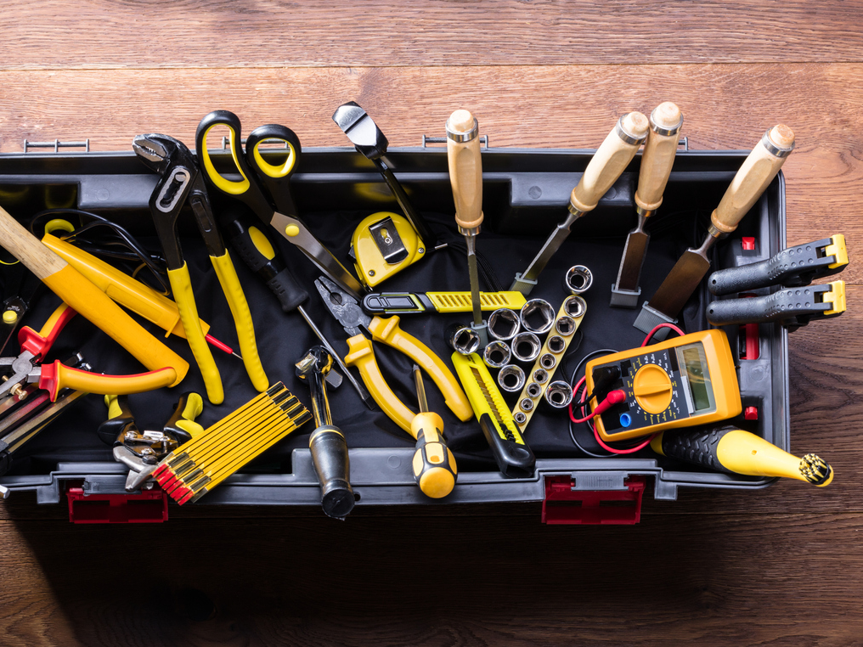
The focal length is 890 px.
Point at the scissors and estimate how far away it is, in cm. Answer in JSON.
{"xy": [270, 189], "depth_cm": 69.5}
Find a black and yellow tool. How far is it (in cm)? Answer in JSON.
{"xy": [164, 218], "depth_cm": 65.9}
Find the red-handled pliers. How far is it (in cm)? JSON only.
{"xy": [66, 374], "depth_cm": 67.6}
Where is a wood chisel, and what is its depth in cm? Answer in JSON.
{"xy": [468, 196], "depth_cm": 65.7}
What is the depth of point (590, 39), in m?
0.842
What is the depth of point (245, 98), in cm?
83.5
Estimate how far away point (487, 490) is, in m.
0.664
